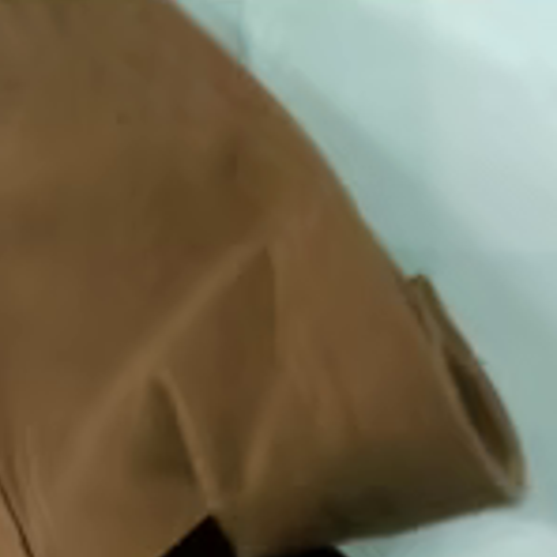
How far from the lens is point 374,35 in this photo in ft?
0.500

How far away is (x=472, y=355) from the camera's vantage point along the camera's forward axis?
0.157 meters

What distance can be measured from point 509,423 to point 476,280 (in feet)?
0.089

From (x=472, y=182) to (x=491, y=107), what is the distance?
13mm

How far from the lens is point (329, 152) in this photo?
16.4 centimetres

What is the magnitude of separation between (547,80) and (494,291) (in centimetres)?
3.5

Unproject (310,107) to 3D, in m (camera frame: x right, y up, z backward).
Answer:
(0.006, 0.032, -0.164)

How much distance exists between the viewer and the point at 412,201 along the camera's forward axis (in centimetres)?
15.6

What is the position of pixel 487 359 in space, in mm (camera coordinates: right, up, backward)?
(37, -15, -156)

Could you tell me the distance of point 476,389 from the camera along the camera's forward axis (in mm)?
157

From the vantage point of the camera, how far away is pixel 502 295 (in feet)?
0.496

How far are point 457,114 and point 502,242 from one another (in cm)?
2.3

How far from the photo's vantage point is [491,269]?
0.496 ft

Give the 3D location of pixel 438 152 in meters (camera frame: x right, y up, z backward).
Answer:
(0.027, 0.021, -0.151)

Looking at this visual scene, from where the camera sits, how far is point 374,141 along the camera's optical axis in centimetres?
15.8

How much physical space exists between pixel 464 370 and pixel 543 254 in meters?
0.026

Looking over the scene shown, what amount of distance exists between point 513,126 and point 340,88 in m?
0.032

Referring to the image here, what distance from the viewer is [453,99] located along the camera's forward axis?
148 millimetres
